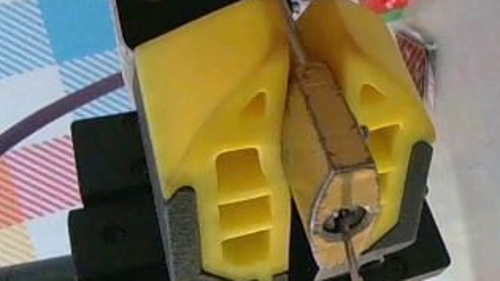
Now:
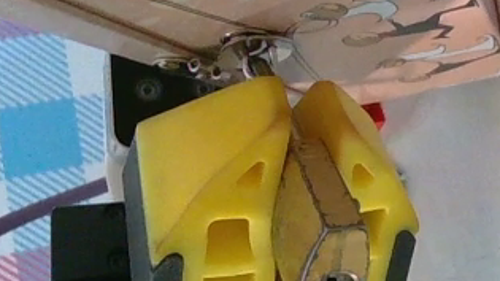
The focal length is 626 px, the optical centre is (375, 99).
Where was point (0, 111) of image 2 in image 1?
out of view
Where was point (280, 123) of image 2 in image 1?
moved
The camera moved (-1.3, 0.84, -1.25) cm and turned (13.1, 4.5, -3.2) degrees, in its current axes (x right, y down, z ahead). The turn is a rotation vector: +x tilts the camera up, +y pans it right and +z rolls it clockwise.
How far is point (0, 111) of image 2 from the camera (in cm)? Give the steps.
Match in image 1: out of view, so can't triangulate
Depth by eye ≈ 75.3 cm
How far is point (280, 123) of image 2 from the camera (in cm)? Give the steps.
Match in image 1: it moved, so can't triangulate
Depth by eye ≈ 12.0 cm
